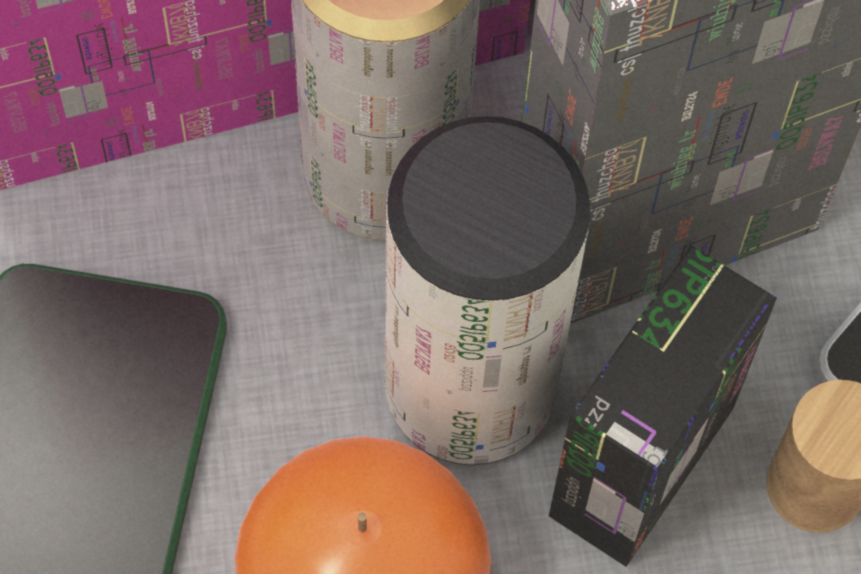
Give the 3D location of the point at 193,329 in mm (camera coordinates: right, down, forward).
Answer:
(-74, 13, 718)

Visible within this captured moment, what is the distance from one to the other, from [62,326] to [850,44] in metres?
0.26

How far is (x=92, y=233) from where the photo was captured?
0.74m

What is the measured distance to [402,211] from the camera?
1.957 feet

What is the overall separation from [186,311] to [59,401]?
4.8 centimetres

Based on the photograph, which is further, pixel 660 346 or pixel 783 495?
pixel 783 495

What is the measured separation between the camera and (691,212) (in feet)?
2.25

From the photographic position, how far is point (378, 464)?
64.4 centimetres

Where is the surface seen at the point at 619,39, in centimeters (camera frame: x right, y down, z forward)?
(4.6, -6.1, 56.5)

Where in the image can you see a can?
[481,285]

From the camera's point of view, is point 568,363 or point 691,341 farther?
point 568,363

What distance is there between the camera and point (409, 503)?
2.088ft

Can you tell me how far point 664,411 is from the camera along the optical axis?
625 millimetres

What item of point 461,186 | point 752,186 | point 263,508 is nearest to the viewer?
point 461,186

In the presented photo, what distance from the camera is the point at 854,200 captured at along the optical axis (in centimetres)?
75.0

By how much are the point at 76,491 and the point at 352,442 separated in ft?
0.31

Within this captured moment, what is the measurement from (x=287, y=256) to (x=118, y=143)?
6.5 cm

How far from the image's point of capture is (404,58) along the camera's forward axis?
2.070 ft

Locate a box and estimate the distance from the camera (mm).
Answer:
[658,404], 625 mm
